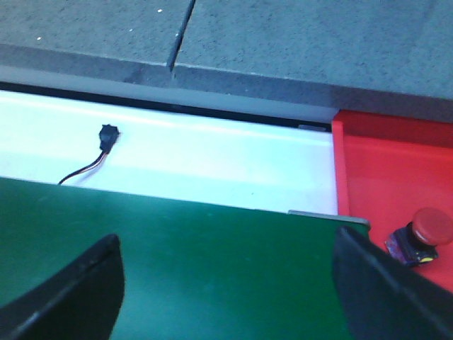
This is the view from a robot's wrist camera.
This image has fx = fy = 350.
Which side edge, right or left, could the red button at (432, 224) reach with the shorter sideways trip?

Right

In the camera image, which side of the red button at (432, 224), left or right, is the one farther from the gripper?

Right

